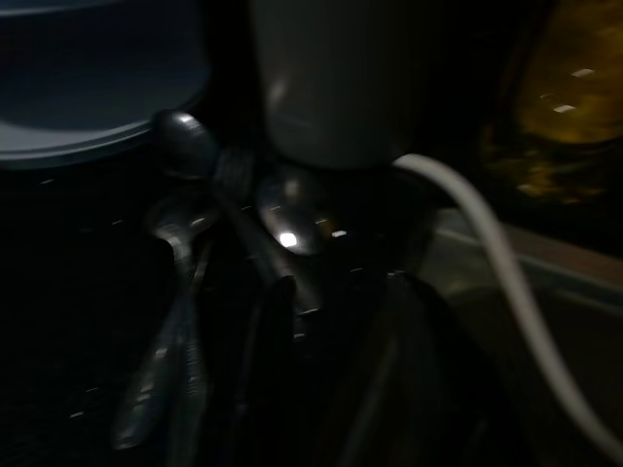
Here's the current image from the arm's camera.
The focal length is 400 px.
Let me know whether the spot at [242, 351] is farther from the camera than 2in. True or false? true
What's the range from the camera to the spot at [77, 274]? Close to 7.3in.
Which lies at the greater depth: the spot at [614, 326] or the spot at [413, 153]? The spot at [413, 153] is farther.
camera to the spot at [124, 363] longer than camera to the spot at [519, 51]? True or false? false
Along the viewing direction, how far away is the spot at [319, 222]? Its depth is about 8.6in.
